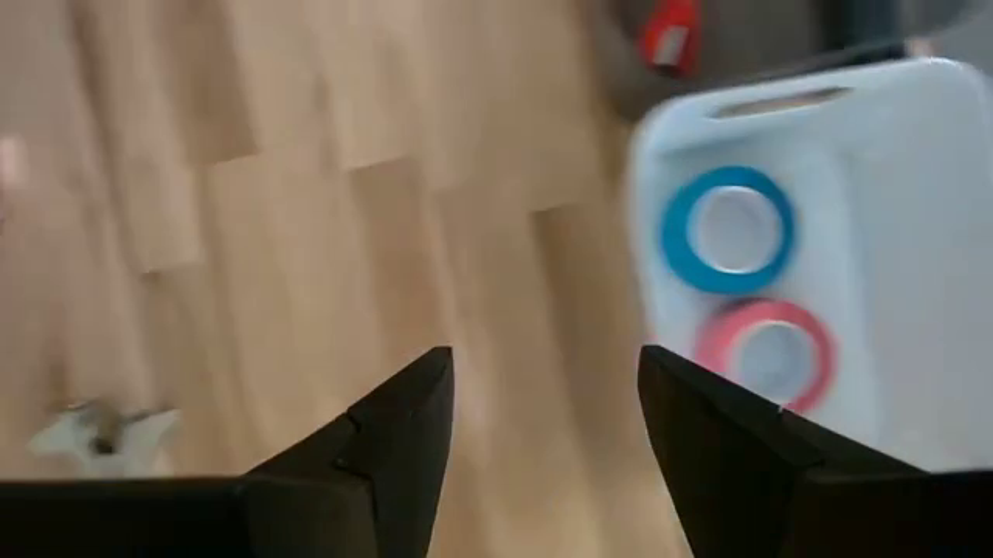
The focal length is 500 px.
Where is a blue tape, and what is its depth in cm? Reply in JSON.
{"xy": [711, 279], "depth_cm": 24.6}
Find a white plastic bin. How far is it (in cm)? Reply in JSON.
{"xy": [866, 137], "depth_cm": 23.7}
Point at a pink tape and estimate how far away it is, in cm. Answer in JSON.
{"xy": [761, 310], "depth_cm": 24.4}
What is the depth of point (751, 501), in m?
0.07
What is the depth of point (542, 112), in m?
0.27
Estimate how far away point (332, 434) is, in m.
0.07
